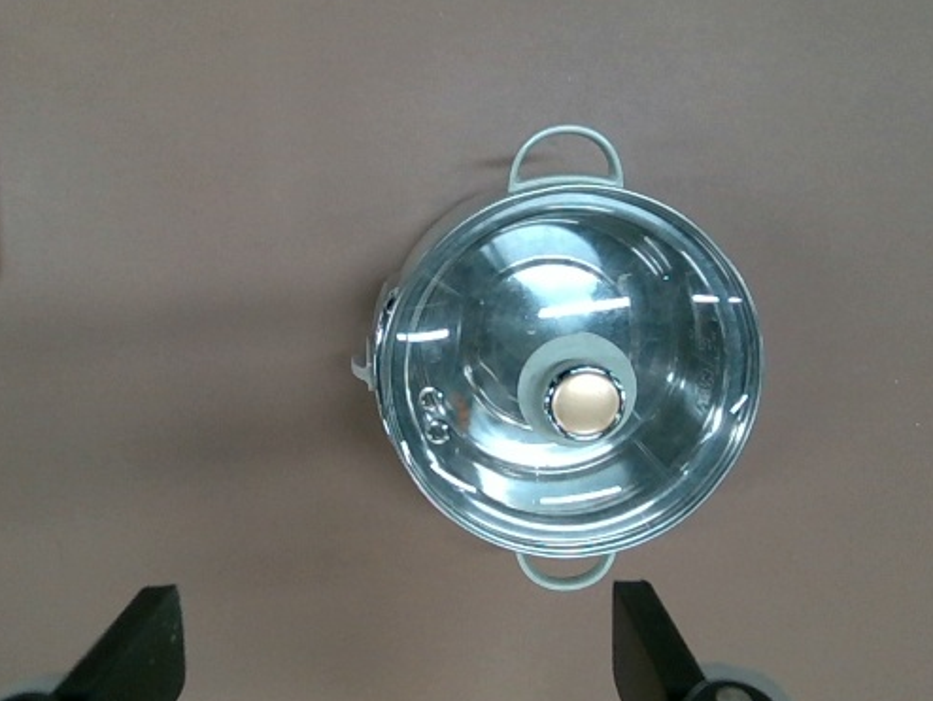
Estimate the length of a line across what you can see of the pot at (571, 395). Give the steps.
Real size ≈ 24.3 cm
Edges: (431, 501), (699, 232)
Size in the image = √((699 − 431)² + (501 − 232)²) = 380 px
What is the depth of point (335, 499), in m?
0.621
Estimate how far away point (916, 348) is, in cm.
59.6
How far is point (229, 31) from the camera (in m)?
0.552
